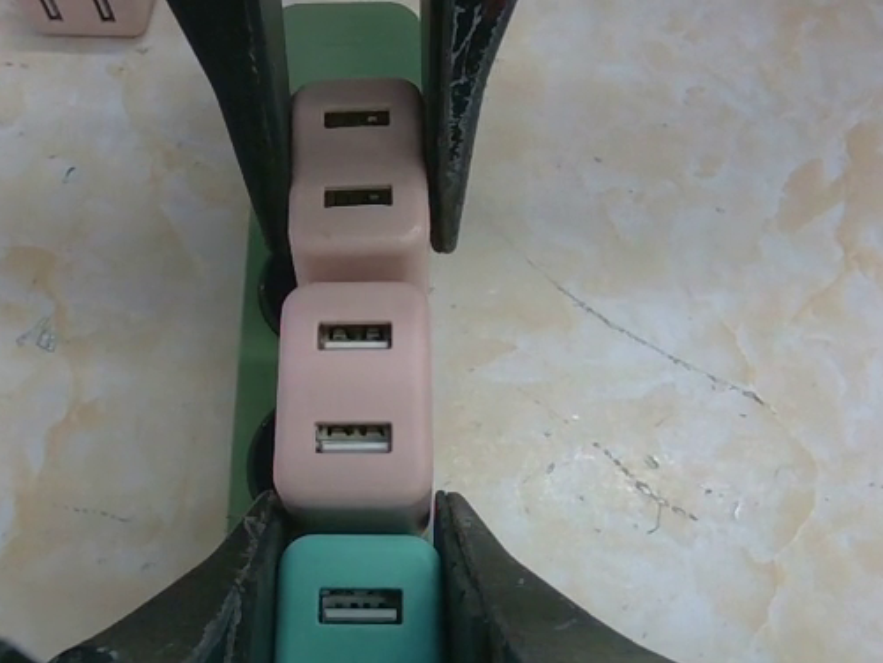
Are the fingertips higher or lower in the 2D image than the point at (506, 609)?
higher
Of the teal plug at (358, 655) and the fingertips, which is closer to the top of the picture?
the fingertips
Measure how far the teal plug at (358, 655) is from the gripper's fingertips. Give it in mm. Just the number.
42
